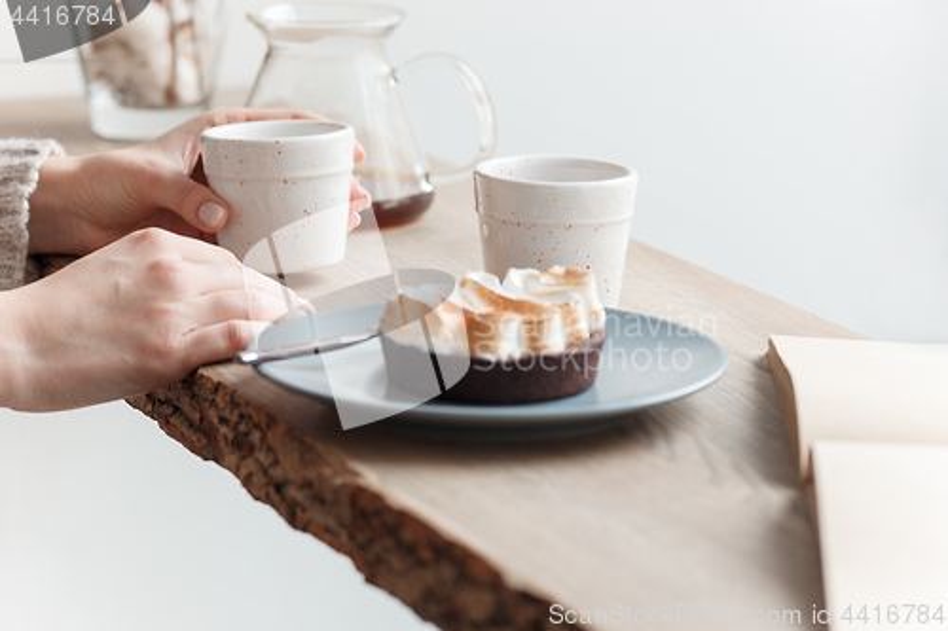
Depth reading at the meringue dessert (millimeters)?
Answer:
599 millimeters
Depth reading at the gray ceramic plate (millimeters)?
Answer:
616 millimeters
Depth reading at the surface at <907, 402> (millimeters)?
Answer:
622 millimeters
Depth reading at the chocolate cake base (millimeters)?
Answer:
594 millimeters
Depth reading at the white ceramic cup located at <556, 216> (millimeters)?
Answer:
742 millimeters
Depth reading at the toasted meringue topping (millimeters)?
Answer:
607 millimeters
